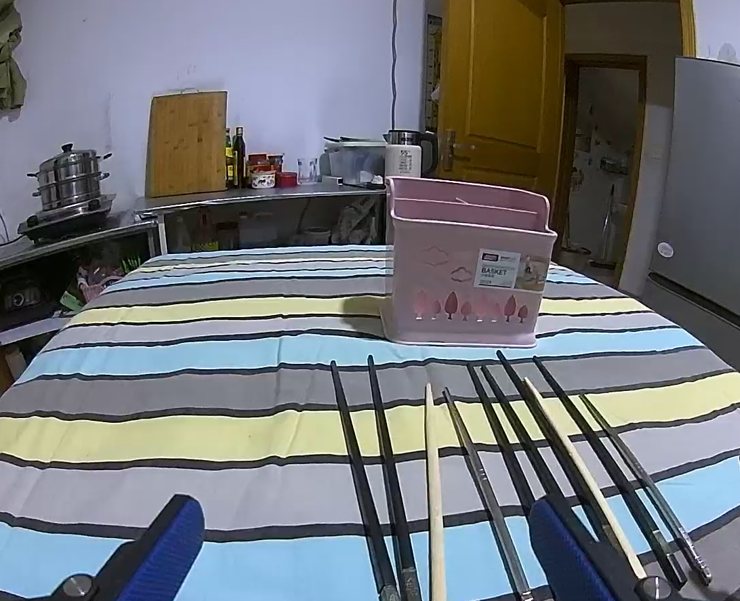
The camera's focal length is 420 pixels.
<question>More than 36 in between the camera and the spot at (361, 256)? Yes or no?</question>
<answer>No</answer>
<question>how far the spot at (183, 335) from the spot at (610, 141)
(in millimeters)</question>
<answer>4385 mm</answer>
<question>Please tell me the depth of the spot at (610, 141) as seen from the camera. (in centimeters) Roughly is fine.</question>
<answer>348 cm</answer>
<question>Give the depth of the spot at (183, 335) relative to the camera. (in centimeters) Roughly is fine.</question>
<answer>36 cm</answer>
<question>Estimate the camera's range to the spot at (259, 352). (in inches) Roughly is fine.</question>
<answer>13 in</answer>
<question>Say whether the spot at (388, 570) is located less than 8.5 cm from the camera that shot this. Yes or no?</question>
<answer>No</answer>
